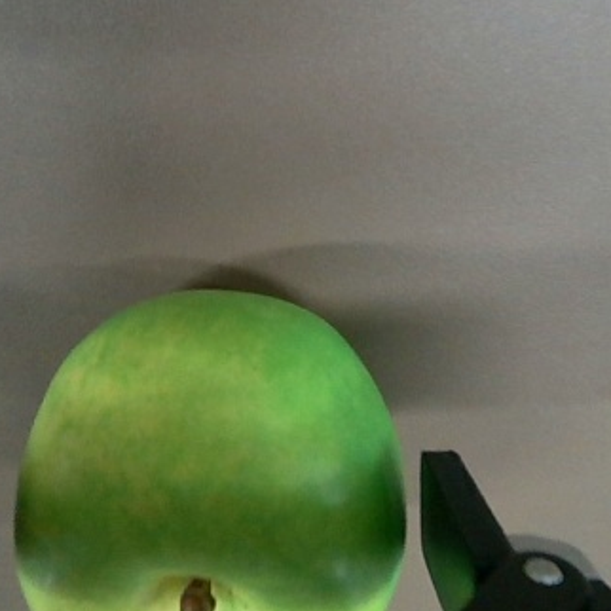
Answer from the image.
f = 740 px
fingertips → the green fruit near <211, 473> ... 38 millimetres.
